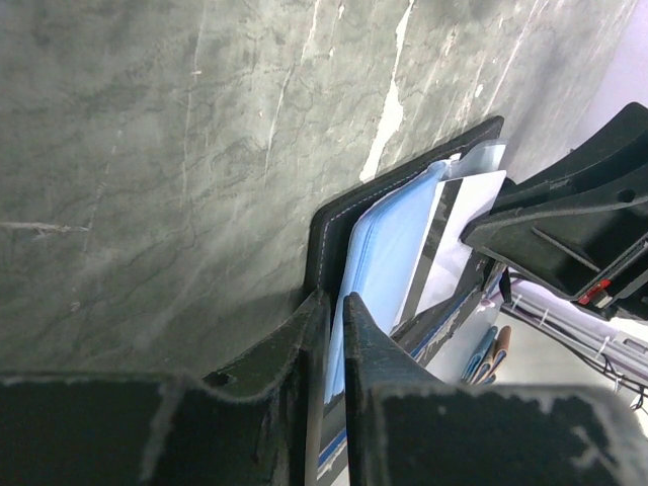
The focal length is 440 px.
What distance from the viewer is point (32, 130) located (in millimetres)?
63

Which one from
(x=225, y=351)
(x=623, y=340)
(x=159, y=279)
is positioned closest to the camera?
(x=159, y=279)

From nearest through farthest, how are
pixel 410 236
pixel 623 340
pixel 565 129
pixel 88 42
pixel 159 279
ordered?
1. pixel 88 42
2. pixel 159 279
3. pixel 410 236
4. pixel 565 129
5. pixel 623 340

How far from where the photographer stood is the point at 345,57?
111mm

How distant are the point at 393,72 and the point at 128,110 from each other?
8.5cm

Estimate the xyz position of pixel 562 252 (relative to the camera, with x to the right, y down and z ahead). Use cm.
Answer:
(13.1, 0.5, 23.0)

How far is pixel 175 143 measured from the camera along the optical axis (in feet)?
0.272

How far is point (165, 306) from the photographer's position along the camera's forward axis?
0.100 meters

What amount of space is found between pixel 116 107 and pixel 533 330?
2.945 feet

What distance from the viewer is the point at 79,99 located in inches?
2.61

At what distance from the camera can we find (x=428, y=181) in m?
0.172

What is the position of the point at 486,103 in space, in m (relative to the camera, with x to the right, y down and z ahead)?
(0.083, -0.071, 0.216)

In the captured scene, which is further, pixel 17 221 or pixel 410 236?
pixel 410 236

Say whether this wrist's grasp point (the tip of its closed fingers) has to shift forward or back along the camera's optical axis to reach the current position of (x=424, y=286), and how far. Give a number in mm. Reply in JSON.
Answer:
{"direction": "forward", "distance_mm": 79}

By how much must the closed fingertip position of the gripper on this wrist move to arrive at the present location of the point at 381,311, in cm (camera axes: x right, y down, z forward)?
(2.2, 1.2, 4.5)

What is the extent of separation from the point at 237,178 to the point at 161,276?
0.027 m

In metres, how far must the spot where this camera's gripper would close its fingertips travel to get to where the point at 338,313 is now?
0.016

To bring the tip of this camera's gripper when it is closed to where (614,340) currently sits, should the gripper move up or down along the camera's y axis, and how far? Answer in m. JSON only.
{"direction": "down", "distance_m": 0.159}

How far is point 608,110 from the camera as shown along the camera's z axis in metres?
0.632

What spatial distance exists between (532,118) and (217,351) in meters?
0.291

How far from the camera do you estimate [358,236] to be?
14.3 cm

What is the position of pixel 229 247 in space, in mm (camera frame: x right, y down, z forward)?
(-23, 1, 109)

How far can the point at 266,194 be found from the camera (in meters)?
0.111

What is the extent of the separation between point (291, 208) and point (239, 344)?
4.4 cm

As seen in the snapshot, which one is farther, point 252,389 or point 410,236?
point 410,236

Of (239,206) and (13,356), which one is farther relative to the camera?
(239,206)

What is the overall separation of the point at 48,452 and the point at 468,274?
0.364m
